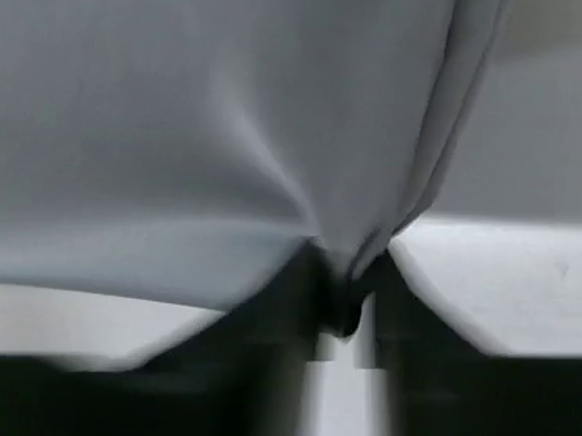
**Compared with the surface at [30, 293], is the surface at [479, 308] closer to the camera?**
yes

**Is the surface at [341, 403] or is the surface at [474, 288] the farther one from the camera?**
the surface at [341, 403]

**quick q: the surface at [421, 433] under 0.019 m from the cam?**
no

**Find the real distance, not the image one, between the surface at [479, 308] and the surface at [341, 403]. I need it in m.**
roughly 0.097 m

